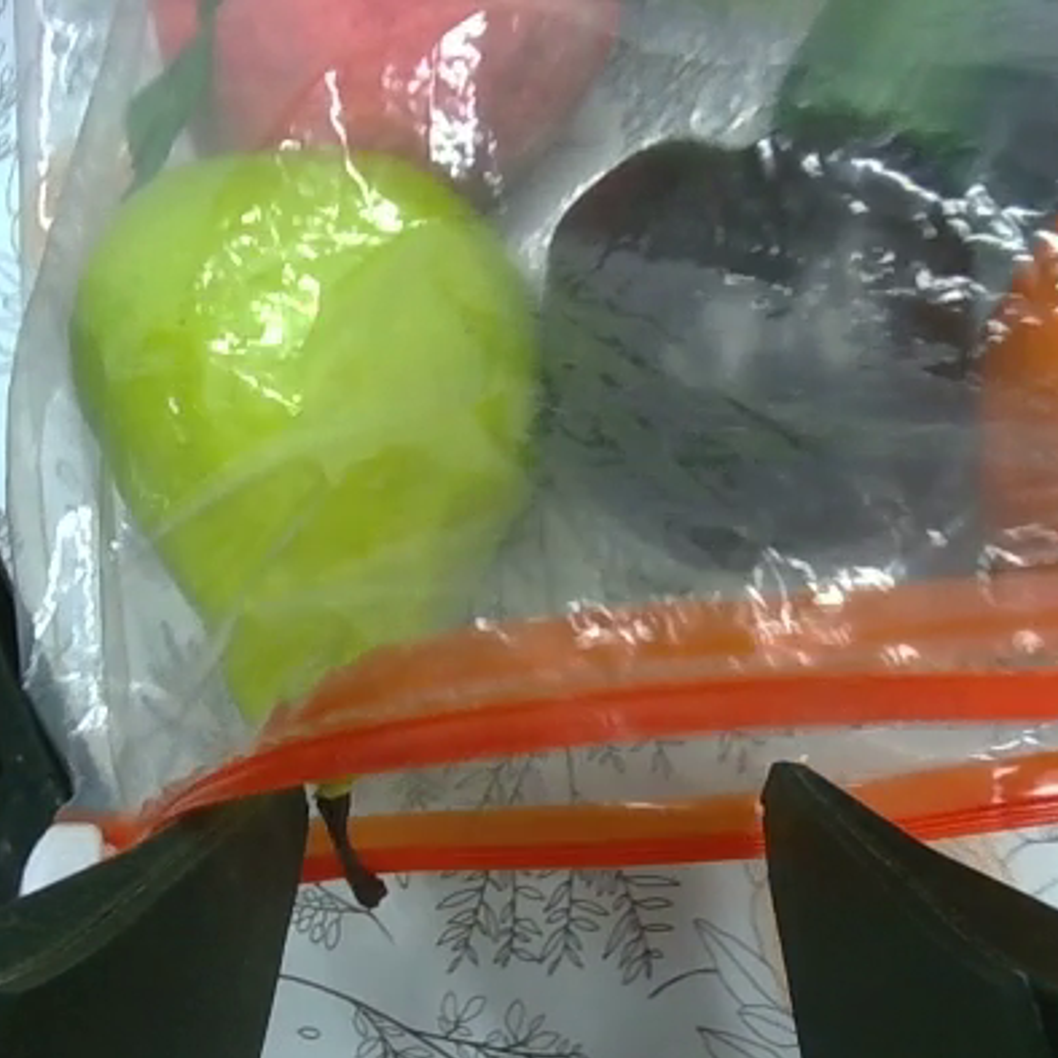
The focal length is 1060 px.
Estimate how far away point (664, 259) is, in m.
0.16
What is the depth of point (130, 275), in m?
0.15
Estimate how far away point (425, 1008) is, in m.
0.18
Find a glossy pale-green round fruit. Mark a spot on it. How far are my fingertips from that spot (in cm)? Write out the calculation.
Where the fingertips would meet: at (530, 792), depth ≈ 14.9 cm
Glossy pale-green round fruit: at (304, 328), depth ≈ 14.8 cm
Forward = object depth − fingertip depth = 14.8 − 14.9 = -0.1 cm
Right of the fingertips ≈ -3.2 cm
Down from the fingertips ≈ -6.5 cm
Straight-line distance = √(forward² + right² + down²) = √((-0.1)² + (-3.2)² + (-6.5)²) = 7.2 cm
